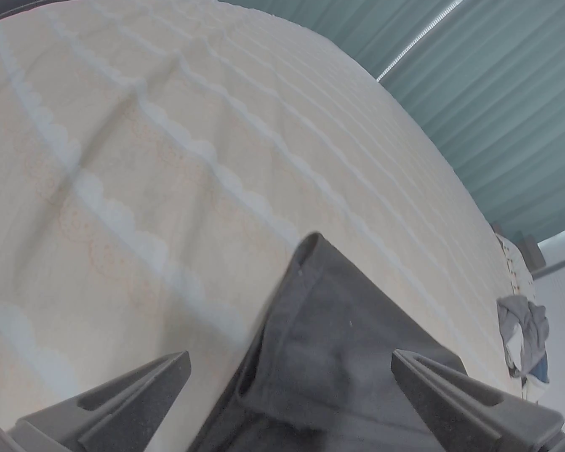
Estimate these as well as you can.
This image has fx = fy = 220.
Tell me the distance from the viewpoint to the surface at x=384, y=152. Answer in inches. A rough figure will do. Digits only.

14

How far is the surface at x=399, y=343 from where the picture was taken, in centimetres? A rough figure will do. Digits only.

16

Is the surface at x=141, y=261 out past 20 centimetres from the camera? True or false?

false

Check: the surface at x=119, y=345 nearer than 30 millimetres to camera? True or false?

false

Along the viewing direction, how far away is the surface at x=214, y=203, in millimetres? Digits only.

142

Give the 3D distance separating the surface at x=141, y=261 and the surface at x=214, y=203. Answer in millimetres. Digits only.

59

